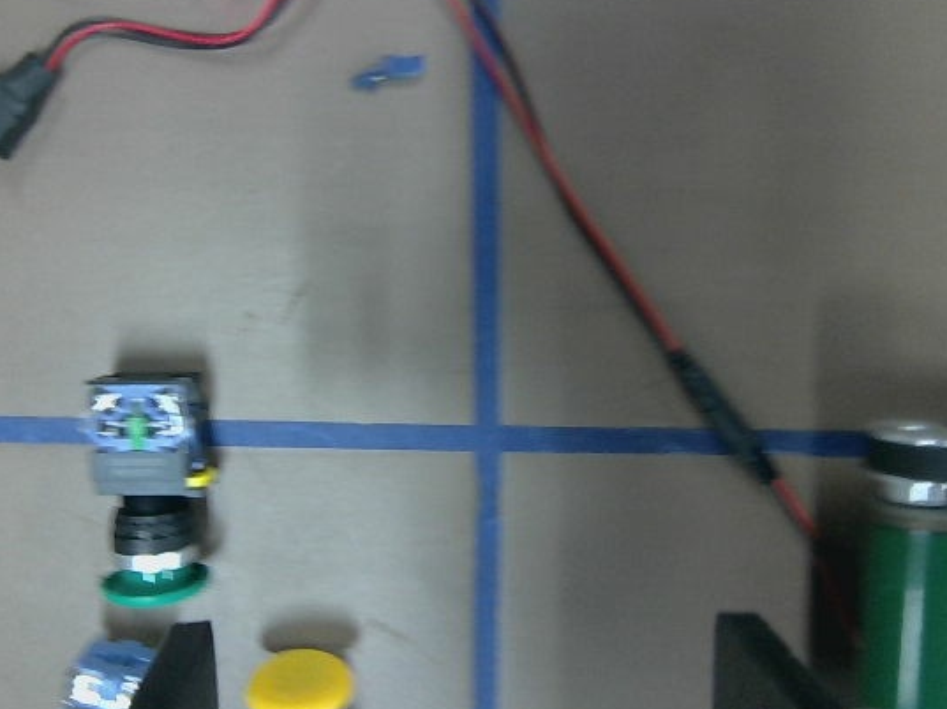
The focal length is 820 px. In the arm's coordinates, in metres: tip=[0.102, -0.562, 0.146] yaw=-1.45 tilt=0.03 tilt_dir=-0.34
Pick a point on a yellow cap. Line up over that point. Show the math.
Yellow cap: at (305, 685)
Spot straight below the gripper: (425, 464)
Offset right in the picture ≈ -0.045 m
Offset up in the picture ≈ -0.075 m
Picture right, in the arm's axes = (cos(yaw), sin(yaw)) = (cos(-1.45), sin(-1.45)) = (0.121, -0.993)
Picture up, in the arm's axes = (-sin(yaw), cos(yaw)) = (0.993, 0.121)
Move = offset right · picture right + offset up · picture up = -0.045 · (0.121, -0.993) + (-0.075) · (0.993, 0.121) = (-0.080, 0.036) m
New position = tip + move = (0.102, -0.562) + (-0.080, 0.036) = (0.022, -0.526) m
Length of the move = √((-0.080)² + 0.036²) = 0.088 m
Lined up before moving (within 0.02 m)? 0.088 ≥ 0.02, so no
